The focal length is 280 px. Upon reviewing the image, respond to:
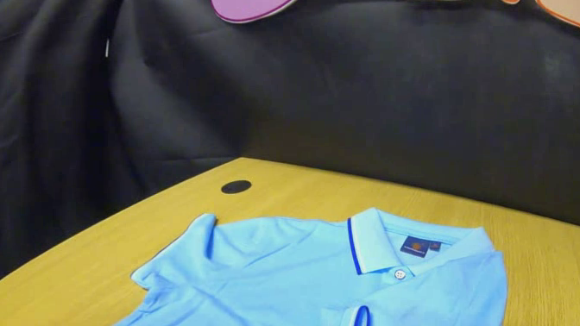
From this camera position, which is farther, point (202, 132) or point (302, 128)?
point (202, 132)

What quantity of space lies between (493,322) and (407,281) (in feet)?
0.31

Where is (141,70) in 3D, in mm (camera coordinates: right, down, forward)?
(-396, -305, 631)

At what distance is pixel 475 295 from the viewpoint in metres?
0.17

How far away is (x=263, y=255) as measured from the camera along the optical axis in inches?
11.50

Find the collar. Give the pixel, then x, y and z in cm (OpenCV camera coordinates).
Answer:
(394, 239), at (11.9, 9.6, 28.6)

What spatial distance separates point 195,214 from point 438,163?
394 mm

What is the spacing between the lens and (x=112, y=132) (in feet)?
2.32

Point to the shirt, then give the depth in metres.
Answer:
(276,304), 0.214 metres

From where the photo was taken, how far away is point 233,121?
1.880 ft

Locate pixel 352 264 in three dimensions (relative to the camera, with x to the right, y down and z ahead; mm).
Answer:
(63, 116, 256)

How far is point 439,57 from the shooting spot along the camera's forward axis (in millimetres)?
309

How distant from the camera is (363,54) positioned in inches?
14.61

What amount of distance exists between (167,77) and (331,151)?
17.99 inches

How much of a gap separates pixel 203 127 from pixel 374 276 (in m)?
0.54

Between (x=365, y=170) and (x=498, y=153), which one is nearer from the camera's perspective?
(x=498, y=153)

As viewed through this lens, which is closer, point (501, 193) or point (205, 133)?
point (501, 193)

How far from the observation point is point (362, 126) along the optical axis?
0.43 metres

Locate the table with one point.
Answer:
(578, 304)

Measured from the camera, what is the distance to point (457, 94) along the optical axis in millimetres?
317
